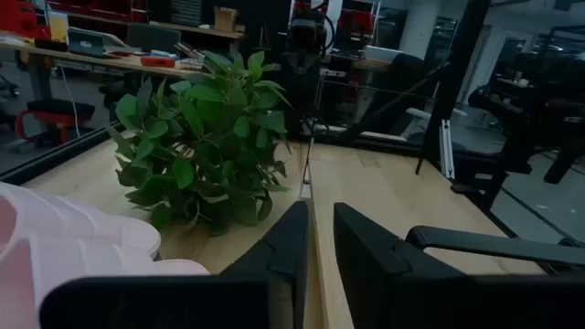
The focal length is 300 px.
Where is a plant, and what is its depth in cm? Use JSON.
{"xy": [199, 165], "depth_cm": 33.1}
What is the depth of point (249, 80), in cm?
35.3
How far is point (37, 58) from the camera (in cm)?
265.1
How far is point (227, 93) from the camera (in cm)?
33.8
